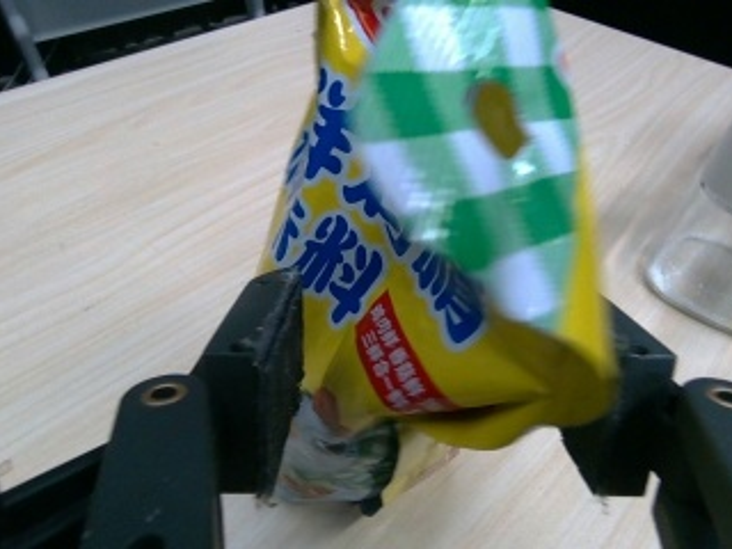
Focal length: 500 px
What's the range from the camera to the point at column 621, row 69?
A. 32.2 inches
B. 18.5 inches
B.

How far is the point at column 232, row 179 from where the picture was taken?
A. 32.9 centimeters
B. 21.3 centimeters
A.

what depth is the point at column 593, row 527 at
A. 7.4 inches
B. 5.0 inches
A.

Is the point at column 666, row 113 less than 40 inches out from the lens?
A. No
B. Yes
B.

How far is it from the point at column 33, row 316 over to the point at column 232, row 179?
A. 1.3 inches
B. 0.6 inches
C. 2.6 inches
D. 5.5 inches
D.

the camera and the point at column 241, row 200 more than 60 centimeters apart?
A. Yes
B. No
B.

